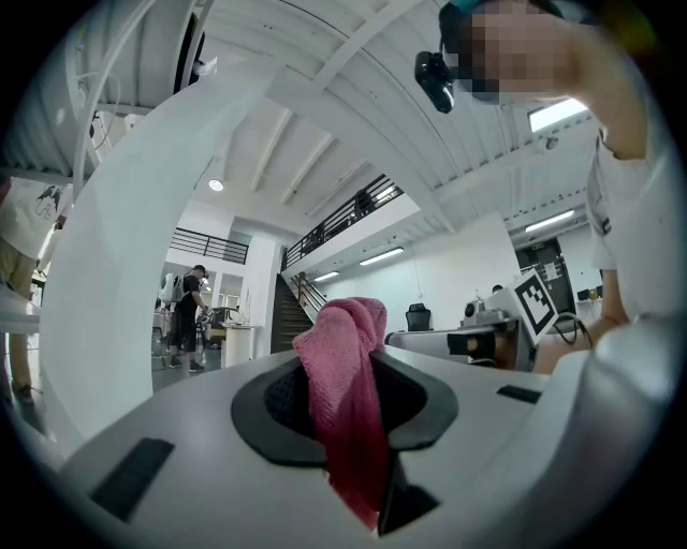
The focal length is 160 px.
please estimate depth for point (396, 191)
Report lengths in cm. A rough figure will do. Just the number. 297
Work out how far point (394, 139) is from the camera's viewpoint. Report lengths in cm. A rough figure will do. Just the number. 140
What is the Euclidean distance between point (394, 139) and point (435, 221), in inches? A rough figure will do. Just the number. 76
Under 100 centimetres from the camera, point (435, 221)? no
